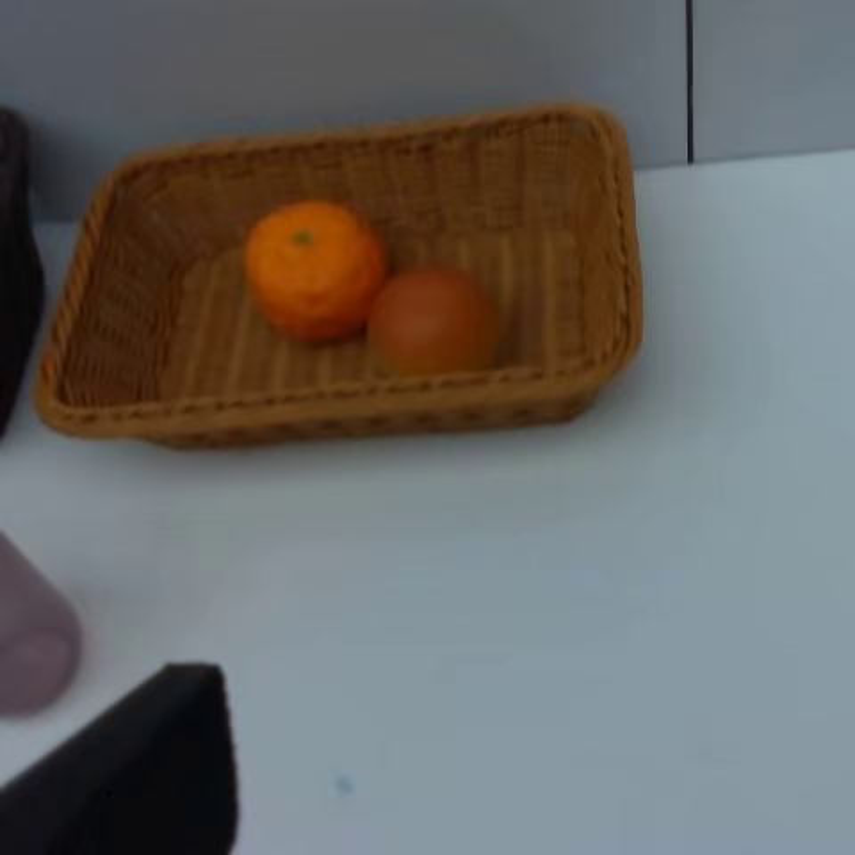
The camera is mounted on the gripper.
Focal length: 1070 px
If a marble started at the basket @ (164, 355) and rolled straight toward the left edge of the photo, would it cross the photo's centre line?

no

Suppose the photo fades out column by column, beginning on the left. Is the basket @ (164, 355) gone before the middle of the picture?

yes

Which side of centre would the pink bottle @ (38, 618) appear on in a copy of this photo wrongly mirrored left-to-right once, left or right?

right

